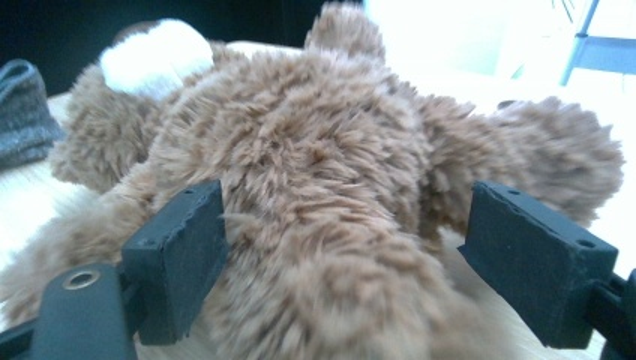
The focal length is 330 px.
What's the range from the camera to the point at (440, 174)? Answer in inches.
That's 5 in.
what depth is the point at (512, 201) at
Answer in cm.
Estimated at 8 cm.
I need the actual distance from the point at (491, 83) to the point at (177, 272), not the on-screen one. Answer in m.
That's roughly 0.45 m.
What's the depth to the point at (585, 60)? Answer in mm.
Maybe 1514 mm.
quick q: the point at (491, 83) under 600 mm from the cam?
yes
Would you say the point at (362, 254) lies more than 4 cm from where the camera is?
yes
